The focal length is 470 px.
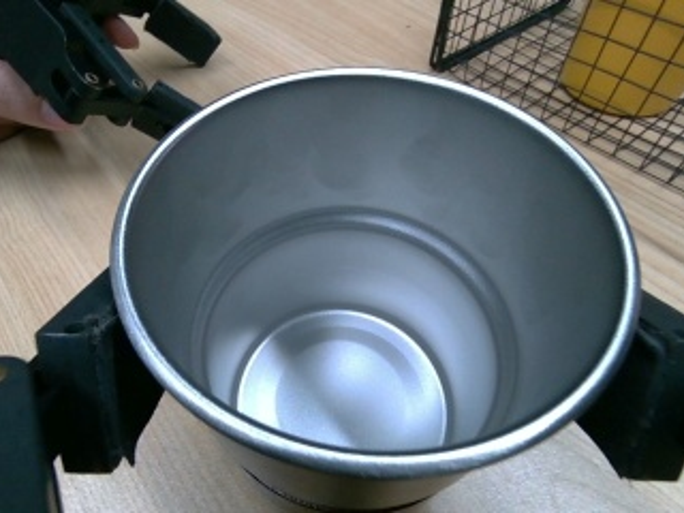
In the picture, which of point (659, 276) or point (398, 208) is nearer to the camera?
point (398, 208)

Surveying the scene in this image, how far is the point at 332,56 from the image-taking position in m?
0.297

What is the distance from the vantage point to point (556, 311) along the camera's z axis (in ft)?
0.275

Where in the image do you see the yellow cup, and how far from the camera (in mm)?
(644,54), 210 mm

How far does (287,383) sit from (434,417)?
0.124 feet

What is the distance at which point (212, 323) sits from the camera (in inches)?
3.99

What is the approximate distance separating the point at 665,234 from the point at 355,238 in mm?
154

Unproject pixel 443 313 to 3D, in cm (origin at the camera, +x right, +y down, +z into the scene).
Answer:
(2.5, 1.4, 11.7)

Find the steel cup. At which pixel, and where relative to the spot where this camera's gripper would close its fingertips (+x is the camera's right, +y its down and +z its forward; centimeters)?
[372, 214], offset (0.6, -1.7, 0.1)

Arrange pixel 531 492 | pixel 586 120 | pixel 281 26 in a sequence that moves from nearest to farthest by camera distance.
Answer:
pixel 531 492
pixel 586 120
pixel 281 26

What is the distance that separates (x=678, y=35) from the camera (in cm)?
21.6

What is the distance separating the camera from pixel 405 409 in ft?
0.379

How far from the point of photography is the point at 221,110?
0.084m

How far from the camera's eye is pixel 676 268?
0.621 ft

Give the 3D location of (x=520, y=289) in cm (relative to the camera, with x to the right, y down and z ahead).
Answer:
(3.5, 0.7, 9.4)

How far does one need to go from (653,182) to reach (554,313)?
179 mm

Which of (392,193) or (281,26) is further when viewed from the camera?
(281,26)

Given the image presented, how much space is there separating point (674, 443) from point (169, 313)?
8.3 cm

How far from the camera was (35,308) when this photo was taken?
0.170 m
